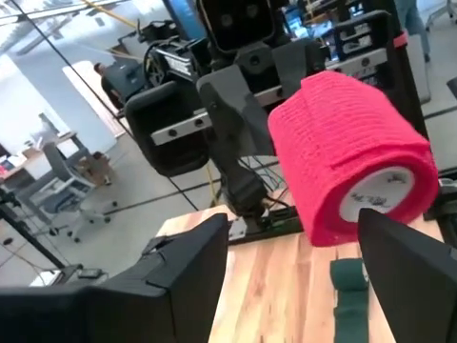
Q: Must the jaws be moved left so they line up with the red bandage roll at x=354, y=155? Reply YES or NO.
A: NO
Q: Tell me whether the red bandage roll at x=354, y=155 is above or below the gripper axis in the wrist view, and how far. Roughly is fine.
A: Looks like 29mm up.
